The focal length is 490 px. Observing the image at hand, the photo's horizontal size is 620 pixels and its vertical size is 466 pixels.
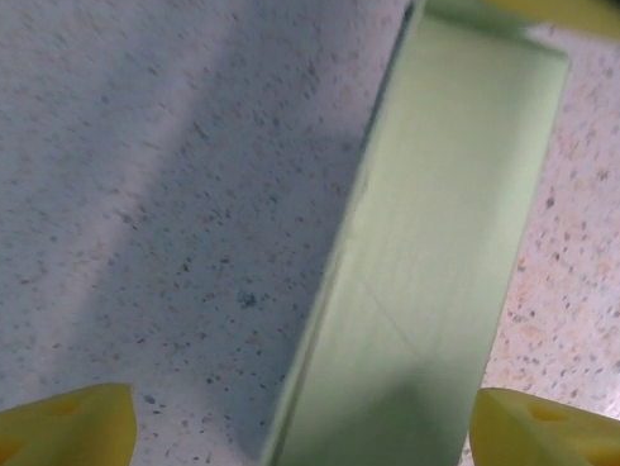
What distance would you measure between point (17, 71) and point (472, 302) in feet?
0.850

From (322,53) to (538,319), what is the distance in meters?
0.152

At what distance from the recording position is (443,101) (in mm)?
114

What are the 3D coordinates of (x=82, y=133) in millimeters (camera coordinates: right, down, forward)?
(-115, -50, 244)

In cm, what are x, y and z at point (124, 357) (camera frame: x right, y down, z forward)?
(-8.6, 5.8, 22.6)

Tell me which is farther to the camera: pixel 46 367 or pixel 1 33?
pixel 1 33

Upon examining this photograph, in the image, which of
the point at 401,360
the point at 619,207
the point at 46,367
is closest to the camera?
the point at 401,360

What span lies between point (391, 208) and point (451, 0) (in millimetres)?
46

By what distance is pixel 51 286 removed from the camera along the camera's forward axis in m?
0.235

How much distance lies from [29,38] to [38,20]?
1.1cm

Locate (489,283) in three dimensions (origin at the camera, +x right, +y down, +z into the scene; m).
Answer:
(0.040, 0.011, 0.112)

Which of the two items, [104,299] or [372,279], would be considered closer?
[372,279]

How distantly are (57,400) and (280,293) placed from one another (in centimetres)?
14.1

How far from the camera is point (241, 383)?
0.218 m

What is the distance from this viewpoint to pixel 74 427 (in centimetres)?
7.2

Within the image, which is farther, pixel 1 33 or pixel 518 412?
pixel 1 33

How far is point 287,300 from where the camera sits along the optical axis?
0.220 m

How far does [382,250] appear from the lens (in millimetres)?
110

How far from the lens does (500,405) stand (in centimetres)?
8.2

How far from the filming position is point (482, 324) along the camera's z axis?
0.361ft

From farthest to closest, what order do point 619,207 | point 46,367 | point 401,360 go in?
point 46,367
point 619,207
point 401,360

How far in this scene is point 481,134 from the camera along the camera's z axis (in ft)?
0.380

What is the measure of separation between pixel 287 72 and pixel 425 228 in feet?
0.486
